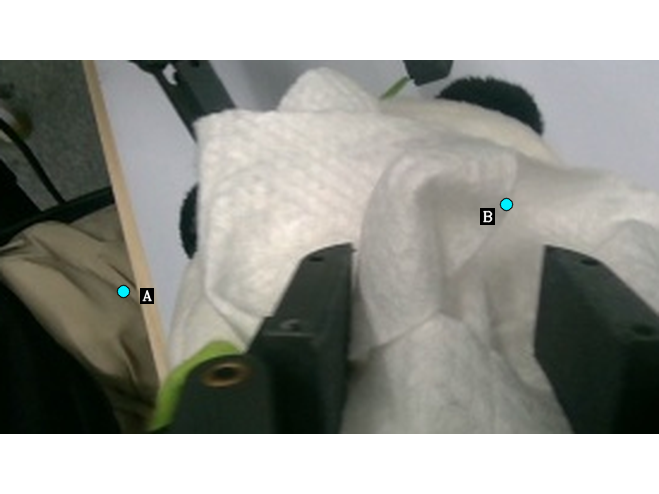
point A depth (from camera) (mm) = 374
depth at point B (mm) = 113
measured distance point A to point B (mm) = 319
